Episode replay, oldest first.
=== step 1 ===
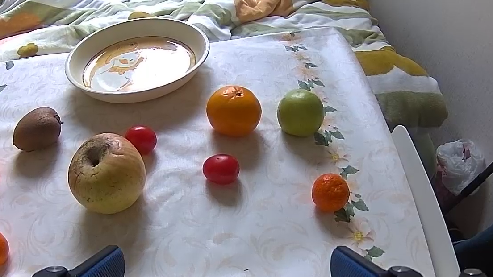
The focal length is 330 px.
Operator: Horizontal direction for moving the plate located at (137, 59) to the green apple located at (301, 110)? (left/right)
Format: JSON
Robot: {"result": "right"}
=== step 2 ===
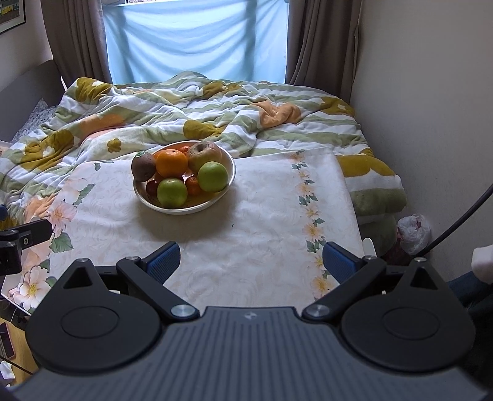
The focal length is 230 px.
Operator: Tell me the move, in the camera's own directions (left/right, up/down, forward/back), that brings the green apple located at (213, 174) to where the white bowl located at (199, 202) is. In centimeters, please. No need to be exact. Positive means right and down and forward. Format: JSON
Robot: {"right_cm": -3, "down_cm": 5, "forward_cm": 2}
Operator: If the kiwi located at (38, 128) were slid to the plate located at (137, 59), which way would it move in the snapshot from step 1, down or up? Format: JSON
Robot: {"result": "up"}
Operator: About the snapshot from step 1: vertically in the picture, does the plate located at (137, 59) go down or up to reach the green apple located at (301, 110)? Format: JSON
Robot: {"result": "down"}
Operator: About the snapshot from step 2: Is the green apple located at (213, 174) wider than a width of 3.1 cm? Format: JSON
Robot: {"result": true}
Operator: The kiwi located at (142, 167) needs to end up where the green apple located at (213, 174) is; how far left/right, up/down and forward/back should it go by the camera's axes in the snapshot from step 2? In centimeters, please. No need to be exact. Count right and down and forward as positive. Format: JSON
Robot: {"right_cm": 13, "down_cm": 1, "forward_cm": 0}
